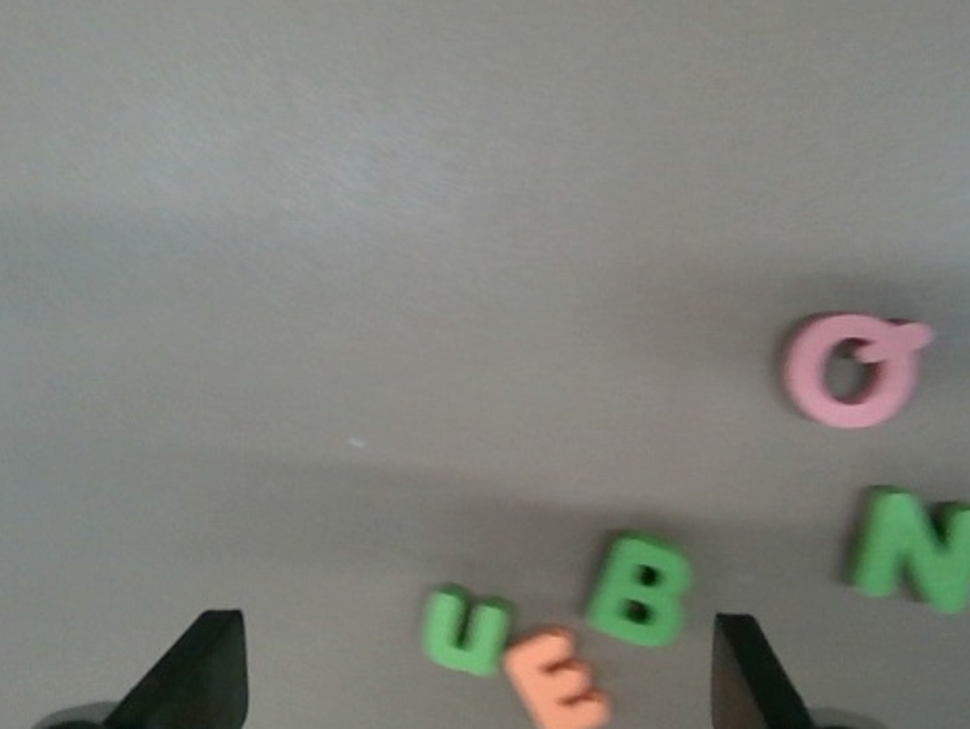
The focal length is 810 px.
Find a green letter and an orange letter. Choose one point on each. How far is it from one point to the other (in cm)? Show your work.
Green letter: at (635, 607), depth ≈ 24.6 cm
Orange letter: at (552, 684), depth ≈ 24.7 cm
Gap in the image plane ≈ 3.5 cm
Depth gap = 24.7 - 24.6 = 0.1 cm
Distance = √(gap in the image plane² + depth gap²) = √(3.5² + 0.1²) = 3.5 cm
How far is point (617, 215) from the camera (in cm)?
23.4
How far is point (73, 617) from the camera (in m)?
0.278
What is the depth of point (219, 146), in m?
0.248
